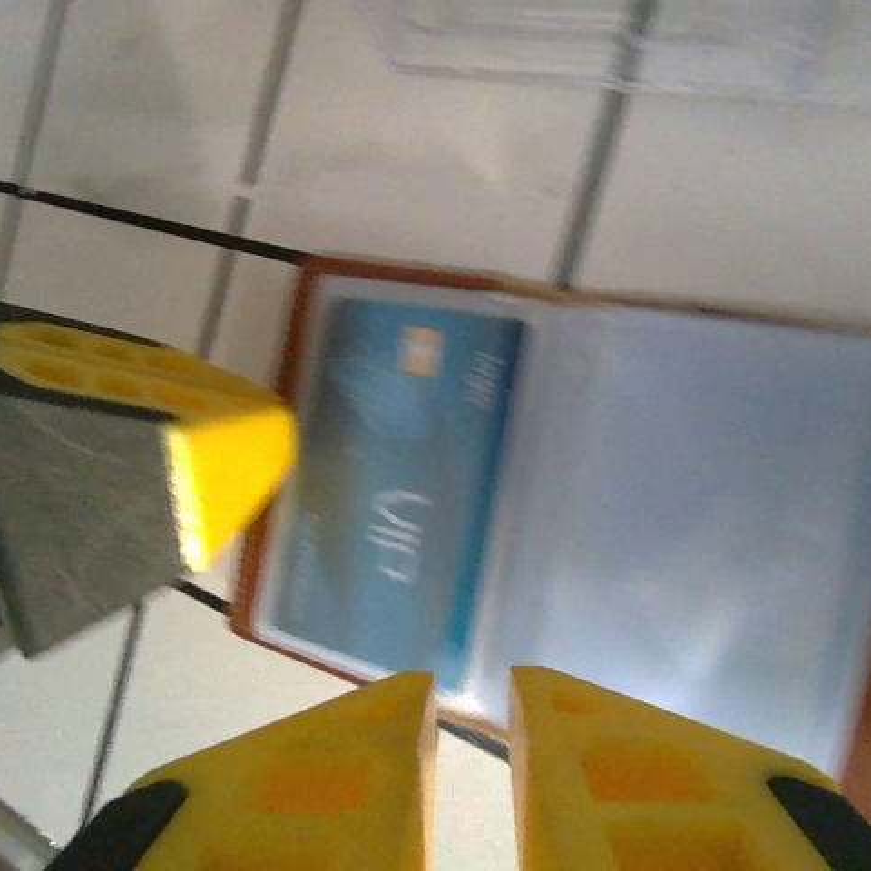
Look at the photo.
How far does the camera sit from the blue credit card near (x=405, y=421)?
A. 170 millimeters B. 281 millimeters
A
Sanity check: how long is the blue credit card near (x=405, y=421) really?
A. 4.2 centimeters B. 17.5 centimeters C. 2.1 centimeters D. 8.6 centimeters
D
